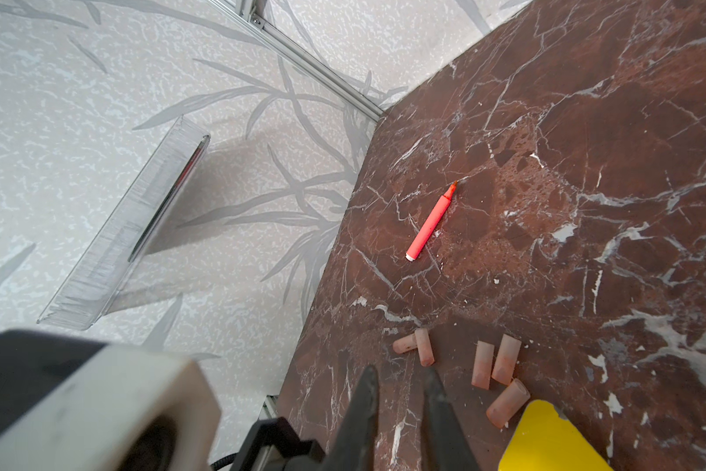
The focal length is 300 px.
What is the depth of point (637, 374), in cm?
19.0
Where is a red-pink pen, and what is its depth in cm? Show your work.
Position in the image: (434, 217)
Endpoints: (408, 260), (456, 181)
Apparent size = sqrt((456 - 408)^2 + (260 - 181)^2) = 92 px
Real size: about 12.5 cm
Distance from the camera = focal length * real size / apparent size = 300 * 12.5 / 92 = 40.8 cm
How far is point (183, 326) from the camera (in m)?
0.597
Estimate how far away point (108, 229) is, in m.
0.472
